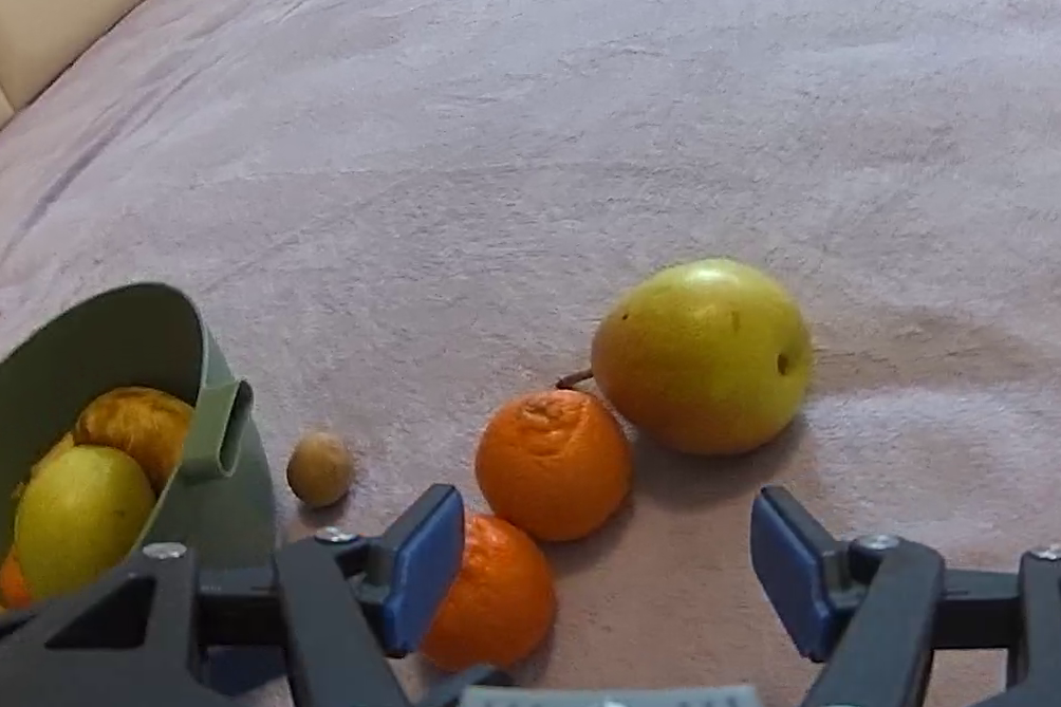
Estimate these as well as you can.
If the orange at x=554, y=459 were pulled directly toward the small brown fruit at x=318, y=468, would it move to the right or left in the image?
Left

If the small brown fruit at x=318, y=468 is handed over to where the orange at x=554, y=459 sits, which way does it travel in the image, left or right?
Right

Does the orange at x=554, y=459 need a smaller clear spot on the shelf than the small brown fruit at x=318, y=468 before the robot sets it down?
No

